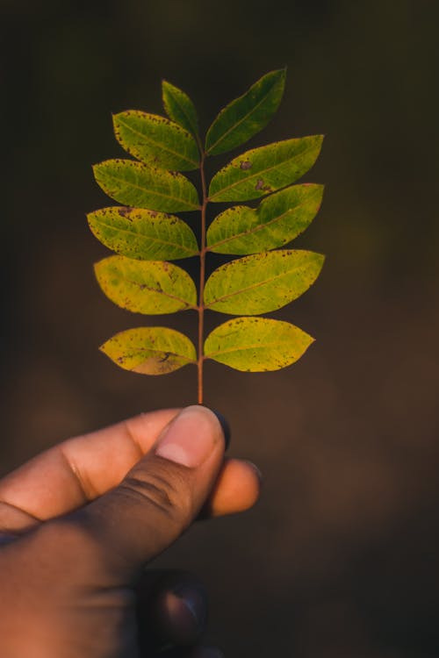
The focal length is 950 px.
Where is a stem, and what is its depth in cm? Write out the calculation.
Location: (202, 286)
Opposite edges: (200, 404), (202, 151)
Span in the image = sqrt((202 - 200)**2 + (404 - 151)**2) = 253 px
Real span ~ 7.3 cm
Distance from the camera = focal length * real span / span in the image = 950 * 7.3 / 253 = 27.4 cm
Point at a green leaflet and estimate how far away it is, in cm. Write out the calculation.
Location: (262, 282)
Opposite edges: (205, 298), (322, 263)
Span in the image = sqrt((322 - 205)**2 + (298 - 263)**2) = 122 px
Real span ~ 3.5 cm
Distance from the camera = focal length * real span / span in the image = 950 * 3.5 / 122 = 27.3 cm
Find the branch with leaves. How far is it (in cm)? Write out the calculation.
Location: (225, 233)
Opposite edges: (188, 96), (201, 402)
Span in the image = sqrt((201 - 188)**2 + (402 - 96)**2) = 306 px
Real span ~ 8.8 cm
Distance from the camera = focal length * real span / span in the image = 950 * 8.8 / 306 = 27.3 cm
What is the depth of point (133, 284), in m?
0.28
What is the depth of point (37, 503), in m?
0.32
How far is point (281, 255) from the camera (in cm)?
27.1
